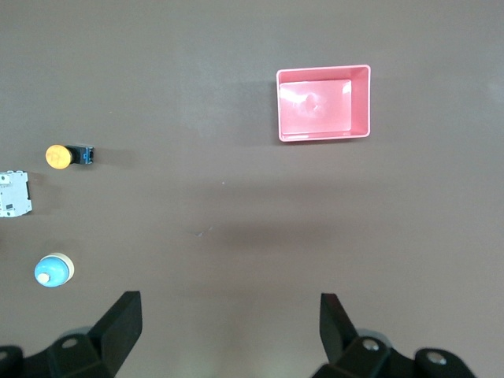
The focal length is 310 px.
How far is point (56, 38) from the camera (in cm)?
52.1
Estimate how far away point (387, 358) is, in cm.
9.9
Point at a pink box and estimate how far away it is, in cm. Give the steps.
Position in the image: (322, 102)
Opposite edges: (277, 106), (369, 101)
Apparent span = √((369 - 277)² + (106 - 101)²) = 92 px
True span ≈ 15.4 cm
Depth = focal length · true span / apparent span = 310 · 15.4 / 92 = 51.9 cm
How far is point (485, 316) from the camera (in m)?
0.616
